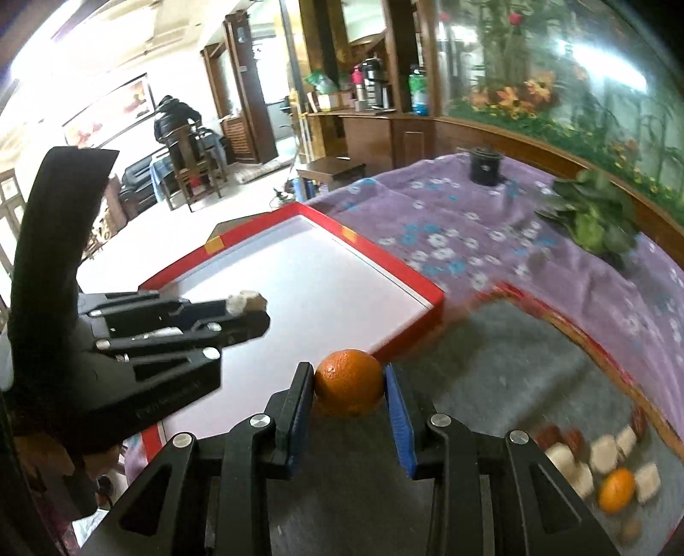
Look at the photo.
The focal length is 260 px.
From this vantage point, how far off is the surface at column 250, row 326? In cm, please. 16.1 centimeters.
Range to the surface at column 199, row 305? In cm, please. The depth is 14.9 centimeters.
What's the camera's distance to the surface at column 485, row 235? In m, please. It's roughly 0.298 meters from the lens.
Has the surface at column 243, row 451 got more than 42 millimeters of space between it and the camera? Yep
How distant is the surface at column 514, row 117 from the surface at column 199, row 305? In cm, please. About 141.3 centimeters.
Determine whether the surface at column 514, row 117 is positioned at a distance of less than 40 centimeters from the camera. Nope
